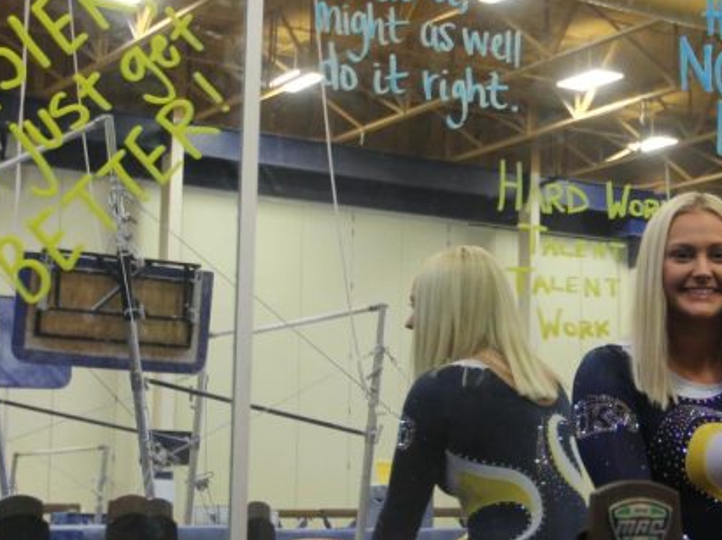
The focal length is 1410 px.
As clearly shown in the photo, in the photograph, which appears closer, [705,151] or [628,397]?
[628,397]

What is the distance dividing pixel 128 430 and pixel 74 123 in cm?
56

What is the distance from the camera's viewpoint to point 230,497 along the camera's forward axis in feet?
8.73

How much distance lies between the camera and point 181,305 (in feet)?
8.80

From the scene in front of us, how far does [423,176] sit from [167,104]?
1.90 feet

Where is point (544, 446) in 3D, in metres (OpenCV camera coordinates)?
(0.35, 0.34, 2.70)

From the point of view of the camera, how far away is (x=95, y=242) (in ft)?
8.51

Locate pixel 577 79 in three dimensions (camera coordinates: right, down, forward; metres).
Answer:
(0.50, -0.44, 3.20)

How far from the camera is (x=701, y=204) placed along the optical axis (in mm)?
2676

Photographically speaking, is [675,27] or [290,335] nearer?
[290,335]

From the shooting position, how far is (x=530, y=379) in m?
2.75

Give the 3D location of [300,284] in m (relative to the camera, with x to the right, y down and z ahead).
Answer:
(-0.12, 0.03, 2.79)

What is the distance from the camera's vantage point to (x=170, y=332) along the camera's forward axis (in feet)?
8.80

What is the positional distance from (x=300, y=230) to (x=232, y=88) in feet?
1.00

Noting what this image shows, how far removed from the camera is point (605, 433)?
2472mm

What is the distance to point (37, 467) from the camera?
2.49 metres

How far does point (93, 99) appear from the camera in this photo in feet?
8.49

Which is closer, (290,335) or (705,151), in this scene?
(290,335)

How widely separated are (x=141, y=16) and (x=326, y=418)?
2.77 feet

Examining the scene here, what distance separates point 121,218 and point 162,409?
363 mm

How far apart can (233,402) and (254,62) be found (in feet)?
2.15
